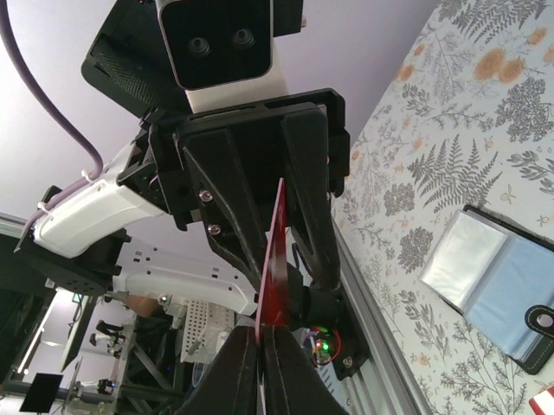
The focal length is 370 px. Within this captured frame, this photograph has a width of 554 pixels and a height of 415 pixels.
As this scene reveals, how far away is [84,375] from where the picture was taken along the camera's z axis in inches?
130.32

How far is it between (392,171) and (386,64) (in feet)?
0.771

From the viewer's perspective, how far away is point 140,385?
3319 millimetres

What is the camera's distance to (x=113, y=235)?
464 millimetres

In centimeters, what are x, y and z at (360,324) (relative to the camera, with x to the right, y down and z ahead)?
(11.8, 16.7, 53.1)

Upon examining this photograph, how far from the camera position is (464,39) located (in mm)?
534

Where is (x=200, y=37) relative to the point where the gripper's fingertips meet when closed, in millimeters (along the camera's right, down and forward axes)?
(-28, -102, 51)

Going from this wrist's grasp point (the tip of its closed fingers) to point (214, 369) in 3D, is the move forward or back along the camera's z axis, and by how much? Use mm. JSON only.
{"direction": "back", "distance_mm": 29}

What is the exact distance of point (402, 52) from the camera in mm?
691

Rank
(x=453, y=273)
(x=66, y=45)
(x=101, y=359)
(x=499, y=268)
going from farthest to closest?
(x=101, y=359)
(x=66, y=45)
(x=453, y=273)
(x=499, y=268)

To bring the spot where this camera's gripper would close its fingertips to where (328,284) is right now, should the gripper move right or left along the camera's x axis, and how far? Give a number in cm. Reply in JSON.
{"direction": "right", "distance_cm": 2.2}

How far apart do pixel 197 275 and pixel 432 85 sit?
0.442 metres

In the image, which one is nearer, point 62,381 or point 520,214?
point 520,214

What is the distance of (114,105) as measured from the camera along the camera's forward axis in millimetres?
659

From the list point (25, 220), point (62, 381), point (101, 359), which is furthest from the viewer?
point (101, 359)

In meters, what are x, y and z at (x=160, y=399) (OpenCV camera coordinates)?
(-1.054, 1.731, 3.269)

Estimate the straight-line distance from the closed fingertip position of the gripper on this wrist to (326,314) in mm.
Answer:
486

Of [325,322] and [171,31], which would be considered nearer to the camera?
[171,31]

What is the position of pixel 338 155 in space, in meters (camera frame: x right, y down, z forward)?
(0.034, -0.030, 0.214)

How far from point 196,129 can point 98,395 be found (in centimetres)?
372.4

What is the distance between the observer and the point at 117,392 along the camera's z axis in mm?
3171

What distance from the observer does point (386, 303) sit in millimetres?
507

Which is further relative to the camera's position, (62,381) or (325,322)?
(62,381)

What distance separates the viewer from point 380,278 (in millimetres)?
536

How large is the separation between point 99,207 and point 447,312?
1.255 feet

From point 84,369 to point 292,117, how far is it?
3.987 metres

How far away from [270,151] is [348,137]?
0.055 metres
